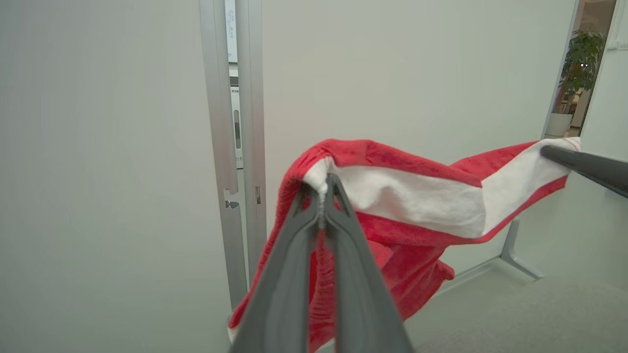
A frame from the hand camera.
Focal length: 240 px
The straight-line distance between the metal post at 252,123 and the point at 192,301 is 35 cm.
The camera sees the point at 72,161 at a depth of 31 cm.
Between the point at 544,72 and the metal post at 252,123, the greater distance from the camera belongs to the point at 544,72.
